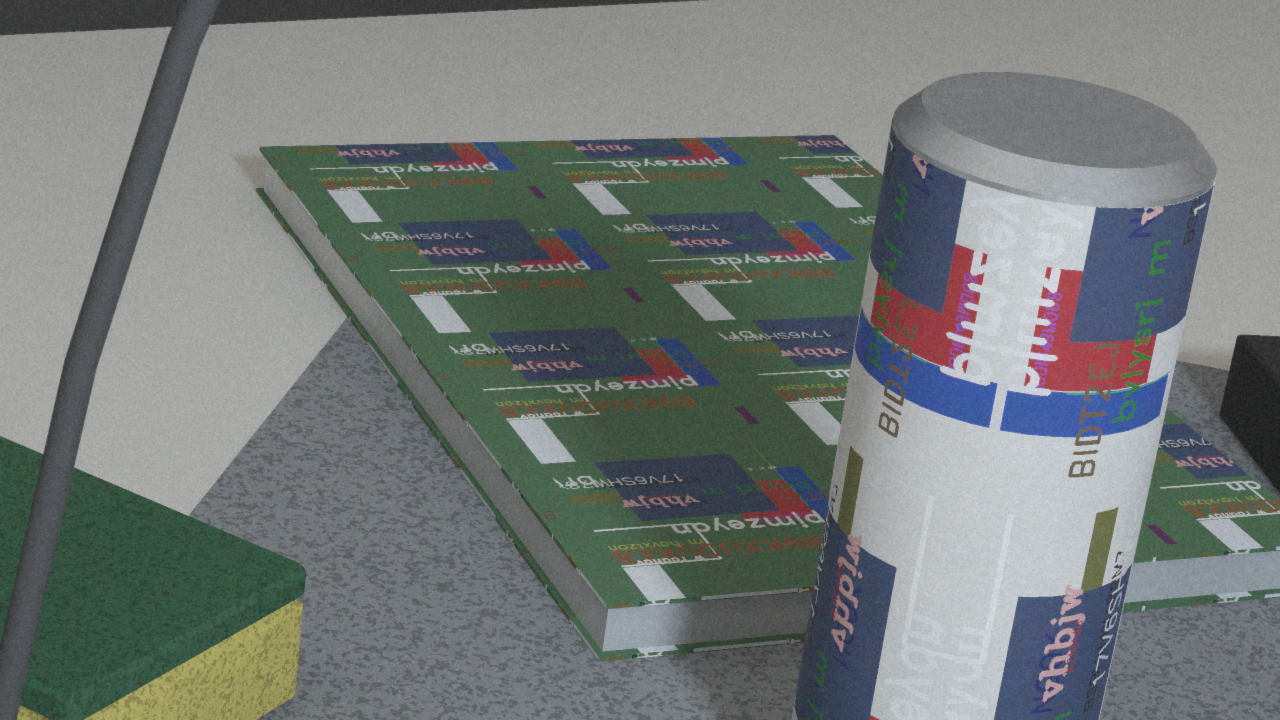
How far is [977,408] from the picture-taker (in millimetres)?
474

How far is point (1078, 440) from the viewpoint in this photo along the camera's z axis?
1.562ft

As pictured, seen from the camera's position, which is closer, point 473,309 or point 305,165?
point 473,309

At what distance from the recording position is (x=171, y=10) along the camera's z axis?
0.996m

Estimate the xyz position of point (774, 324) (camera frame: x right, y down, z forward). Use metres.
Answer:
(0.032, -0.008, 0.704)

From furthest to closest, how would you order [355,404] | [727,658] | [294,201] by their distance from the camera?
[294,201]
[355,404]
[727,658]

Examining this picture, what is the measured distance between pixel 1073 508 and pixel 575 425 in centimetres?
17.8

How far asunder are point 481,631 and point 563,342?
11.7cm

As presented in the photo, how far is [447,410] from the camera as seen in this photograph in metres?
0.649

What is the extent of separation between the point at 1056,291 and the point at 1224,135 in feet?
1.560

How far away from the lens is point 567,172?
78.1cm

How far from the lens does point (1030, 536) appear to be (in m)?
0.482

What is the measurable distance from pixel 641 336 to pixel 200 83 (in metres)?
0.217

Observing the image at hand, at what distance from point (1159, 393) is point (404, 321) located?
0.239 m

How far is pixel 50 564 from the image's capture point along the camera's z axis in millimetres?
294

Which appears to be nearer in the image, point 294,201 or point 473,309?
point 473,309

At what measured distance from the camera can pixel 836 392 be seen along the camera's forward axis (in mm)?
672

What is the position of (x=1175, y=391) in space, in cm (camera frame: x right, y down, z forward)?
(13.2, 0.8, 72.9)

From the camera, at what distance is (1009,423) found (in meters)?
0.474

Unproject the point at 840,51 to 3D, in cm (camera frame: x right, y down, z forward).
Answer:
(6.4, -9.9, 95.1)

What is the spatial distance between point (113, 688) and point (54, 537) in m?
0.203

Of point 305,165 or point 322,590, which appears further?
point 305,165

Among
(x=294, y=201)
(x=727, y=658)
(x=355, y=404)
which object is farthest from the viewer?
(x=294, y=201)
